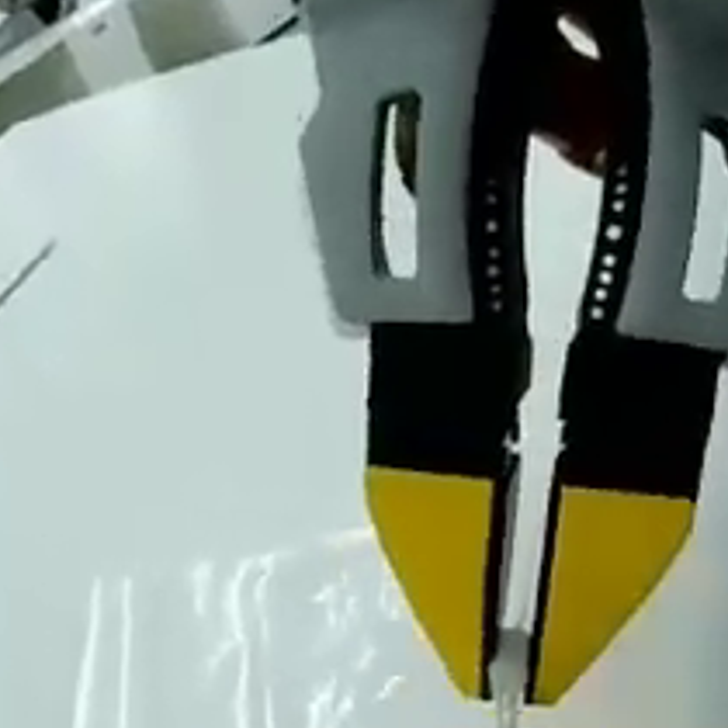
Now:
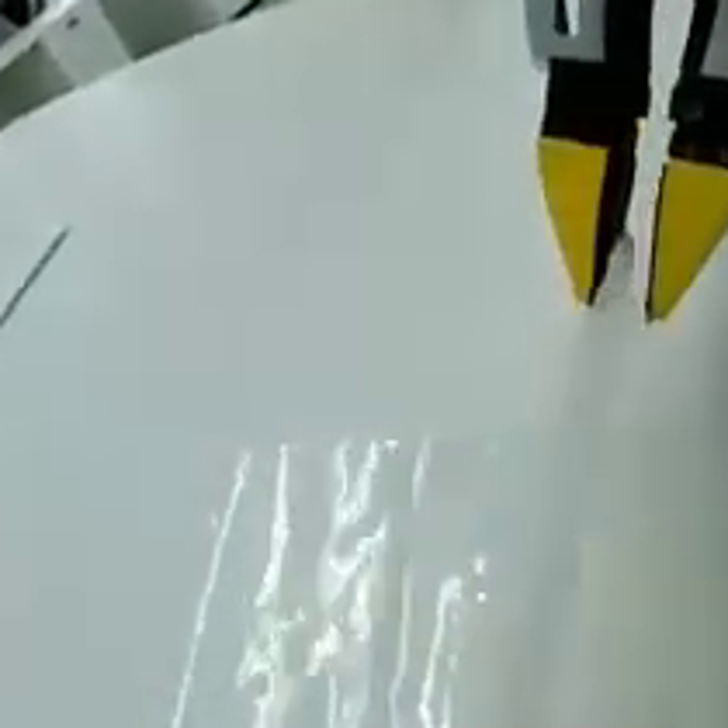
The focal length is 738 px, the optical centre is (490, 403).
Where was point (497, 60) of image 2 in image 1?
hidden
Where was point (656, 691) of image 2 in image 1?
out of view
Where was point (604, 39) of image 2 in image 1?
moved
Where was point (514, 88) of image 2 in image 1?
hidden
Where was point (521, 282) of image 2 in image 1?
hidden
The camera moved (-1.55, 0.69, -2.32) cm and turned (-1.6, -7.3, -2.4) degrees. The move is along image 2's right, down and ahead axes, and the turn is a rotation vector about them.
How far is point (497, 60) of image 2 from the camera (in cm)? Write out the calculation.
Same point in image 1: hidden, so can't triangulate
Depth ≈ 48.4 cm
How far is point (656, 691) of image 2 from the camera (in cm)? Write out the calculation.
Same point in image 1: out of view, so can't triangulate
Depth ≈ 19.5 cm
